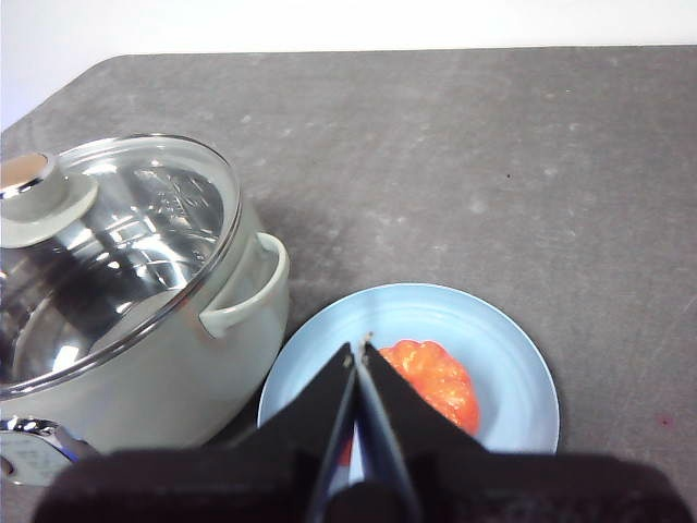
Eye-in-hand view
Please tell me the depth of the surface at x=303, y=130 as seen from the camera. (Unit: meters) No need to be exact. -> 0.64
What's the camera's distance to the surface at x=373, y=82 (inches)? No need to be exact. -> 27
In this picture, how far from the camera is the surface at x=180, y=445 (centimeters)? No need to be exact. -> 32
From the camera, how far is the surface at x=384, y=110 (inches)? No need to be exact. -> 25
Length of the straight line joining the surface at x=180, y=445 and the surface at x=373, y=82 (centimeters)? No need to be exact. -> 55
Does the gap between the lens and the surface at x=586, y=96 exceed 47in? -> no
